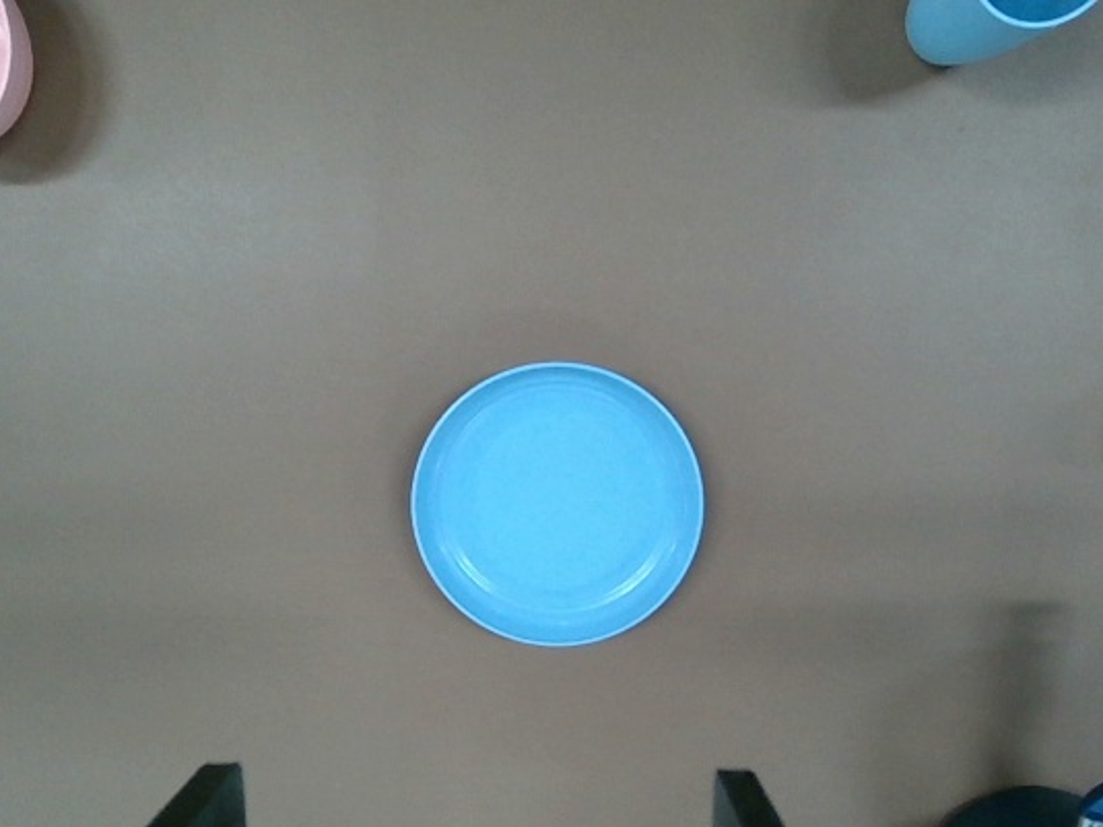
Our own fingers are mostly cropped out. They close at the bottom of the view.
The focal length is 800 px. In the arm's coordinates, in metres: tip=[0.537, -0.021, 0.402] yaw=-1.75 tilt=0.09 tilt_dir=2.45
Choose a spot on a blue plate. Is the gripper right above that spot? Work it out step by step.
Blue plate: pixel (559, 485)
Spot straight below the gripper: (541, 474)
Offset right in the picture ≈ 0.013 m
Offset up in the picture ≈ -0.008 m
Picture right, in the arm's axes = (cos(yaw), sin(yaw)) = (cos(-1.75), sin(-1.75)) = (-0.178, -0.984)
Picture up, in the arm's axes = (-sin(yaw), cos(yaw)) = (0.984, -0.178)
Move = offset right × picture right + offset up × picture up = 0.013 × (-0.178, -0.984) + (-0.008) × (0.984, -0.178) = (-0.010, -0.011) m
Goal = tip + move = (0.537, -0.021) + (-0.010, -0.011) = (0.527, -0.032) m
Distance to move = √((-0.010)² + (-0.011)²) = 0.015 m
Lined up (within 0.02 m)? 0.015 < 0.02, so yes
